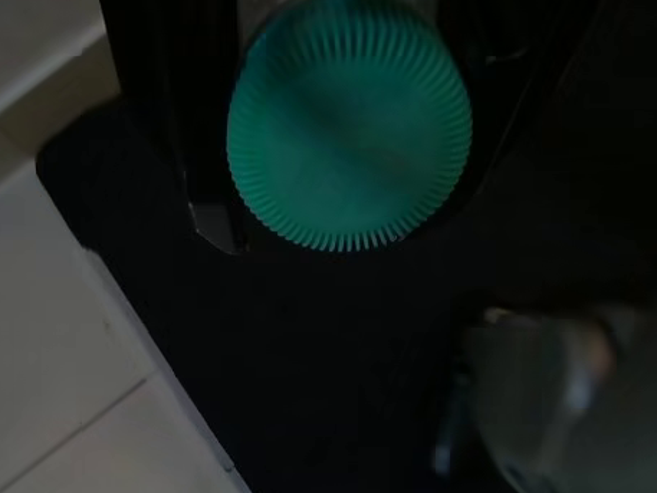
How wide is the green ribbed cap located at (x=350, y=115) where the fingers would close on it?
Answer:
roughly 3.0 cm
